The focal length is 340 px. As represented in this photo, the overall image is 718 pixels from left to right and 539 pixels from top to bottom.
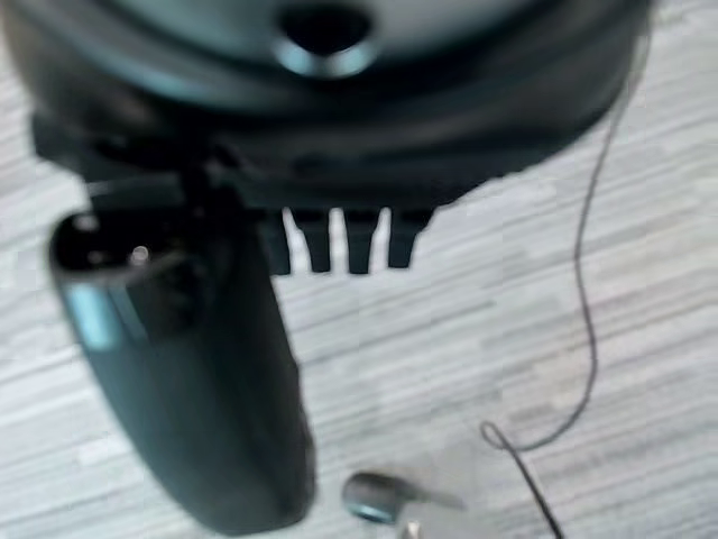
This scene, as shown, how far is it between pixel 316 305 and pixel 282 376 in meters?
0.620

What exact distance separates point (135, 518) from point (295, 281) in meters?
0.535

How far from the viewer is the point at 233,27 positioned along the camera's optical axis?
0.042 m

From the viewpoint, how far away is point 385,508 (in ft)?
1.826

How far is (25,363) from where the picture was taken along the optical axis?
2.610ft

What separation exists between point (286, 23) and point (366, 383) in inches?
25.23

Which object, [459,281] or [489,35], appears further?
[459,281]

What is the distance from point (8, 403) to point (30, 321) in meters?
0.194

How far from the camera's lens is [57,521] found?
66.1 centimetres

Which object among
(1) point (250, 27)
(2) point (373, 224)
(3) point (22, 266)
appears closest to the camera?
(1) point (250, 27)

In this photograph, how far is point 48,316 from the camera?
2.690 feet

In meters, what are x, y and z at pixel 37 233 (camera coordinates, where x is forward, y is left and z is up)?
(0.908, 0.865, 0.128)

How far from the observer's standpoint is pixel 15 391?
2.559 ft

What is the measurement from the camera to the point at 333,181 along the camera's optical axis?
6.5 centimetres

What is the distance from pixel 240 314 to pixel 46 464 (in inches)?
38.44

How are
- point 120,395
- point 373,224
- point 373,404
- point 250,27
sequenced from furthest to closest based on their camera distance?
point 373,404 > point 373,224 > point 120,395 > point 250,27

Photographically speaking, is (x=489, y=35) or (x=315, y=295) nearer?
(x=489, y=35)

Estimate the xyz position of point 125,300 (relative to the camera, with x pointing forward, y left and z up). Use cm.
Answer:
(5.5, 3.8, -0.3)

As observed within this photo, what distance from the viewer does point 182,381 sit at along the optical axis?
62 millimetres

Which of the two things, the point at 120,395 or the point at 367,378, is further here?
the point at 367,378

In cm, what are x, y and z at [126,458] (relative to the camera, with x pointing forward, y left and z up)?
(66.5, 45.7, -35.1)

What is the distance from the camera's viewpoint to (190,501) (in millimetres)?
79
